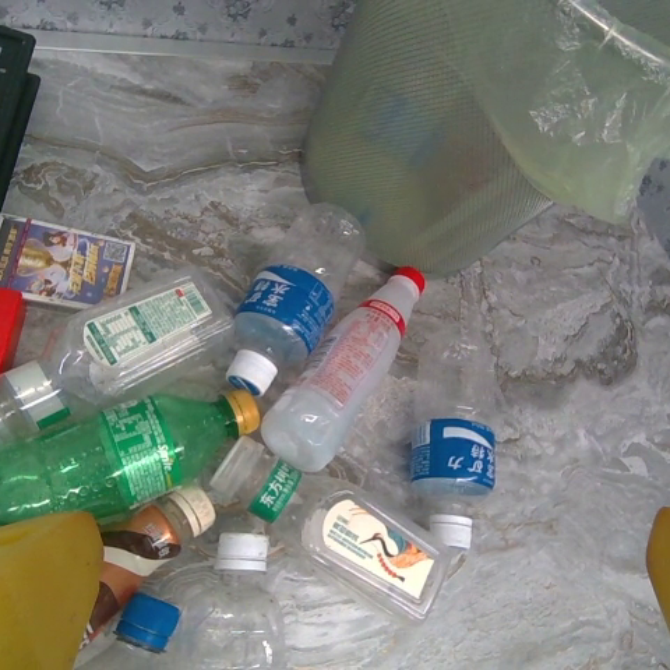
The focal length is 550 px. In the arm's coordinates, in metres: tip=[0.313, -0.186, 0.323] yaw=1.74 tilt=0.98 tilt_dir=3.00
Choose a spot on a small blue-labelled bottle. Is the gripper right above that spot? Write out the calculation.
Small blue-labelled bottle: pixel (452, 462)
Going straight down, the gripper lands at: (175, 589)
Offset right in the image ≈ 0.174 m
Offset up in the image ≈ 0.085 m
Image right, in the arm's axes = (cos(yaw), sin(yaw)) = (cos(1.74), sin(1.74)) = (-0.168, 0.986)
Image up, in the arm's axes = (-sin(yaw), cos(yaw)) = (-0.986, -0.168)
Move = offset right · image right + offset up · image up = 0.174 · (-0.168, 0.986) + 0.085 · (-0.986, -0.168) = (-0.113, 0.157) m
Target = tip + move = (0.313, -0.186) + (-0.113, 0.157) = (0.200, -0.029) m
Length of the move = √((-0.113)² + 0.157²) = 0.193 m
Lined up (within 0.02 m)? 0.193 ≥ 0.02, so no
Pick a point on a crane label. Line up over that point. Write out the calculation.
Crane label: pixel (380, 549)
Going straight down, the gripper lands at: (175, 589)
Offset right in the image ≈ 0.116 m
Offset up in the image ≈ 0.024 m
Image right, in the arm's axes = (cos(yaw), sin(yaw)) = (cos(1.74), sin(1.74)) = (-0.168, 0.986)
Image up, in the arm's axes = (-sin(yaw), cos(yaw)) = (-0.986, -0.168)
Move = offset right · image right + offset up · image up = 0.116 · (-0.168, 0.986) + 0.024 · (-0.986, -0.168) = (-0.043, 0.110) m
Target = tip + move = (0.313, -0.186) + (-0.043, 0.110) = (0.270, -0.076) m
Length of the move = √((-0.043)² + 0.110²) = 0.118 m
Already lined up (within 0.02 m)? 0.118 ≥ 0.02, so no
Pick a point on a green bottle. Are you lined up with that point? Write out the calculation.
Green bottle: pixel (91, 452)
Going straight down, the gripper lands at: (175, 589)
Offset right in the image ≈ -0.062 m
Offset up in the image ≈ 0.067 m
Image right, in the arm's axes = (cos(yaw), sin(yaw)) = (cos(1.74), sin(1.74)) = (-0.168, 0.986)
Image up, in the arm's axes = (-sin(yaw), cos(yaw)) = (-0.986, -0.168)
Move = offset right · image right + offset up · image up = -0.062 · (-0.168, 0.986) + 0.067 · (-0.986, -0.168) = (-0.056, -0.072) m
Target = tip + move = (0.313, -0.186) + (-0.056, -0.072) = (0.257, -0.258) m
Length of the move = √((-0.056)² + (-0.072)²) = 0.091 m
Lined up (within 0.02 m)? 0.091 ≥ 0.02, so no
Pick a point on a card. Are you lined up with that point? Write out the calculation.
Card: pixel (57, 261)
Going straight down, the gripper lands at: (175, 589)
Offset right in the image ≈ -0.110 m
Offset up in the image ≈ 0.203 m
Image right, in the arm's axes = (cos(yaw), sin(yaw)) = (cos(1.74), sin(1.74)) = (-0.168, 0.986)
Image up, in the arm's axes = (-sin(yaw), cos(yaw)) = (-0.986, -0.168)
Move = offset right · image right + offset up · image up = -0.110 · (-0.168, 0.986) + 0.203 · (-0.986, -0.168) = (-0.182, -0.143) m
Target = tip + move = (0.313, -0.186) + (-0.182, -0.143) = (0.131, -0.329) m
Length of the move = √((-0.182)² + (-0.143)²) = 0.231 m
Lined up (within 0.02 m)? 0.231 ≥ 0.02, so no
